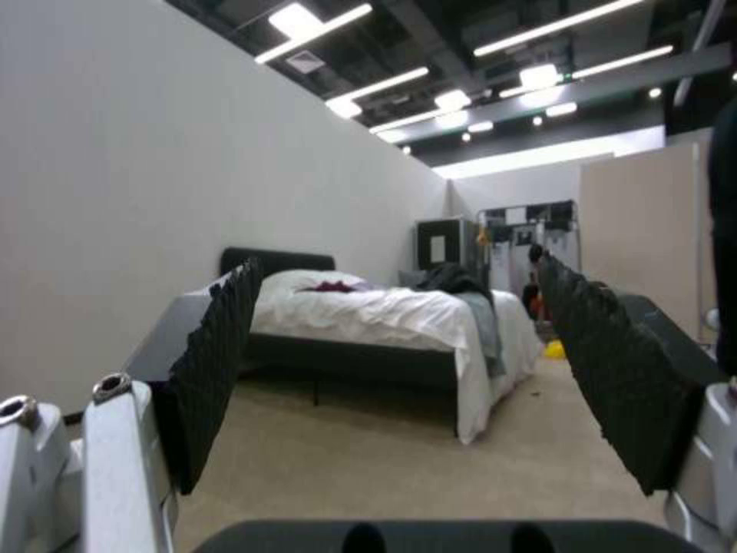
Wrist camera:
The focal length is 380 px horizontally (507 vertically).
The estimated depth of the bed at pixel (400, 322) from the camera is 203.0 centimetres.
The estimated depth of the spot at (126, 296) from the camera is 230.5 centimetres.
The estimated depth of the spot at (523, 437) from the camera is 182.7 centimetres.
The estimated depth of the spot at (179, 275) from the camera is 258.1 centimetres.
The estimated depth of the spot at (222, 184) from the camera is 288.2 centimetres.
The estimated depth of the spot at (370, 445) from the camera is 176.8 centimetres.
